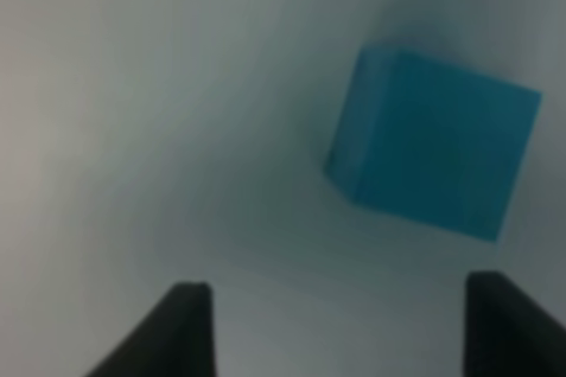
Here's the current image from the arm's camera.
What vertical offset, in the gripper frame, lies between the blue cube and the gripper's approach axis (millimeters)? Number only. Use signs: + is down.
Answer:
-2
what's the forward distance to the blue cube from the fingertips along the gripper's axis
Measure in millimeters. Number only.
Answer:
61
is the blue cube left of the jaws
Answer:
no
